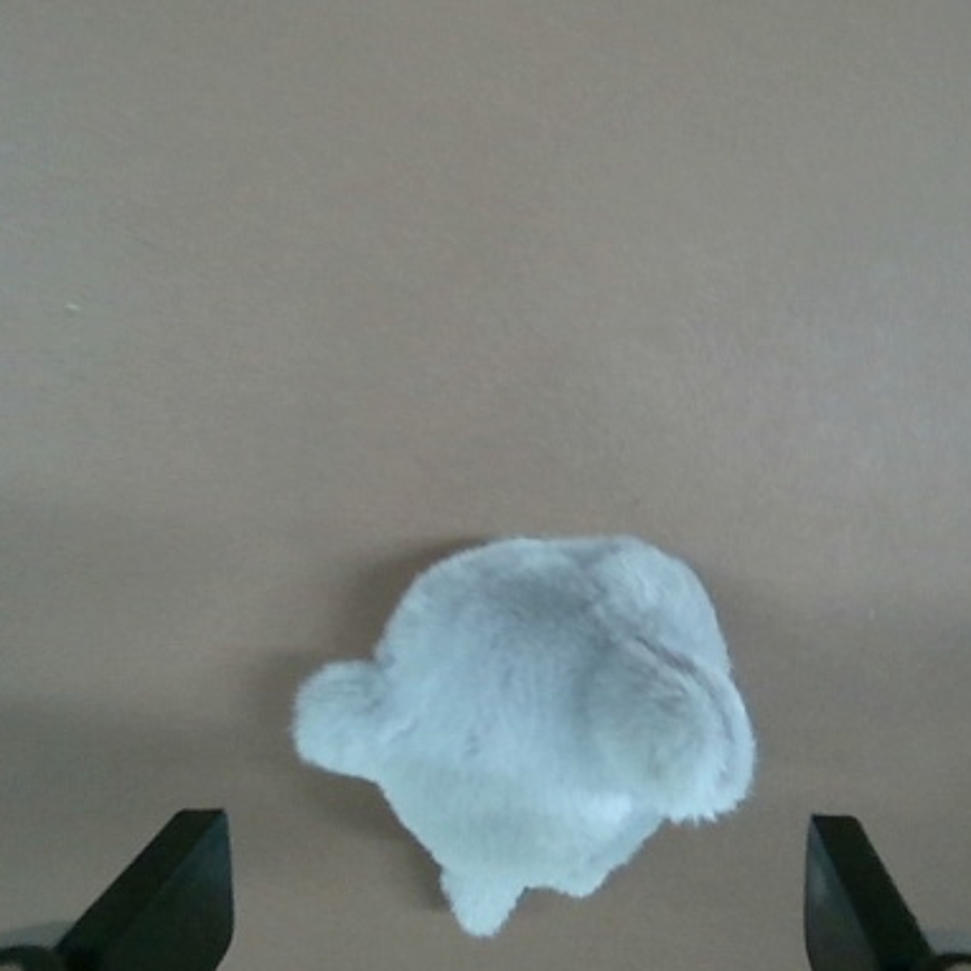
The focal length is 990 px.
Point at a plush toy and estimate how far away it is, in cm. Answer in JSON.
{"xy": [540, 710], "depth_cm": 20.8}
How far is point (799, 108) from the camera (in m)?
0.292
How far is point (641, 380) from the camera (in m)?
0.284
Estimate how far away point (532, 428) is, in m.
0.279
